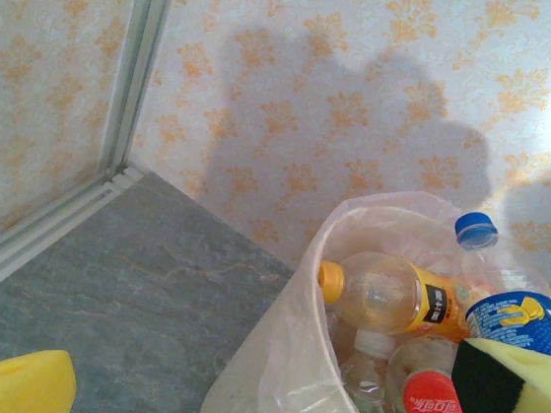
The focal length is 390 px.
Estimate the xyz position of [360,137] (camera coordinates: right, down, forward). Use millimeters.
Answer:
(111, -90, 517)

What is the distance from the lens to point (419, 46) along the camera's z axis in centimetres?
44.1

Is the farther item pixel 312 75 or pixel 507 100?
pixel 312 75

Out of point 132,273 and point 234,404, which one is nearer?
point 234,404

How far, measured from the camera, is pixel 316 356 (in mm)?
216

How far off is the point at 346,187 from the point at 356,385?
1.014 feet

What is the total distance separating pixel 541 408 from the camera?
0.07m

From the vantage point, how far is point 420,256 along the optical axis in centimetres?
40.1

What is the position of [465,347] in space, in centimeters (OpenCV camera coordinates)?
(4.3, 3.2, 8.9)

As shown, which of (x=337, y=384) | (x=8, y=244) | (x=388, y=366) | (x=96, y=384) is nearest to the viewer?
(x=337, y=384)

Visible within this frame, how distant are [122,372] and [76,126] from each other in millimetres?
341

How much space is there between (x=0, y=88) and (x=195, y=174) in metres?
0.31

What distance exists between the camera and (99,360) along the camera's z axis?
433 millimetres

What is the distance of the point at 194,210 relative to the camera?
66.1cm

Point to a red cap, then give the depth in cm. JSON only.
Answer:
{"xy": [430, 403], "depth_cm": 20.2}

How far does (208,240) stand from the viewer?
0.63m

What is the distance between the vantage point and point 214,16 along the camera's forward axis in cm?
50.3

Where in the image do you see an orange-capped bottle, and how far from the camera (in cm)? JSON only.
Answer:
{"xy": [395, 295], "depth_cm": 29.7}

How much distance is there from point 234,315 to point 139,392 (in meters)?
0.17
